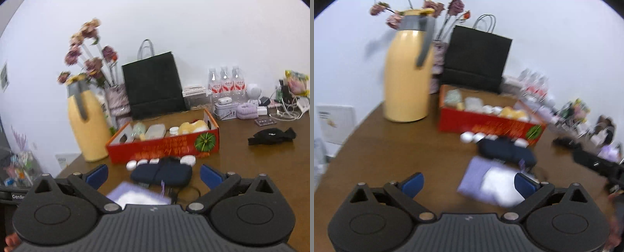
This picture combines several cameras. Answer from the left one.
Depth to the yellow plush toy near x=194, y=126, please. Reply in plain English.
The z-distance from the camera to the yellow plush toy near x=194, y=126 is 0.444 m.
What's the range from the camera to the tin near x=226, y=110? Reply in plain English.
The distance from the camera to the tin near x=226, y=110 comes out to 0.553 m.
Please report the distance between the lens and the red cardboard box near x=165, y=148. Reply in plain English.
The camera sees the red cardboard box near x=165, y=148 at a depth of 0.386 m.
